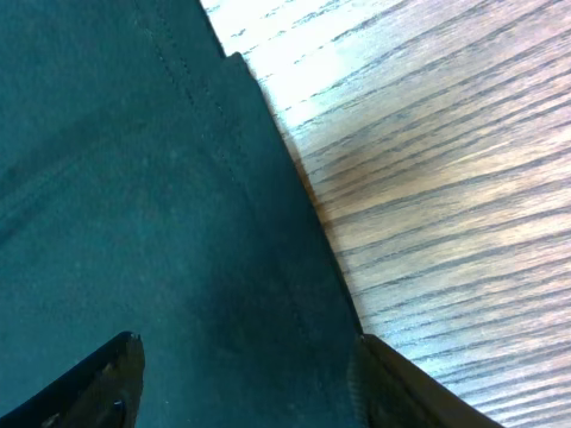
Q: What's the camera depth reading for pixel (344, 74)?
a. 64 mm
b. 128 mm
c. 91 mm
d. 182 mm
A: b
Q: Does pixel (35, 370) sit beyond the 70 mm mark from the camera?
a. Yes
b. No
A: a
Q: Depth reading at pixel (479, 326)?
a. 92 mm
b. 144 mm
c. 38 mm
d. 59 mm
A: b
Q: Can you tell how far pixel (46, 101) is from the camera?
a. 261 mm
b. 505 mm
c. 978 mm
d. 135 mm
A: d
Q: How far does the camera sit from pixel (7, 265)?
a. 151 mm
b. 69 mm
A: a
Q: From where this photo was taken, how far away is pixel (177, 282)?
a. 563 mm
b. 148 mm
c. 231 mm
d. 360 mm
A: b
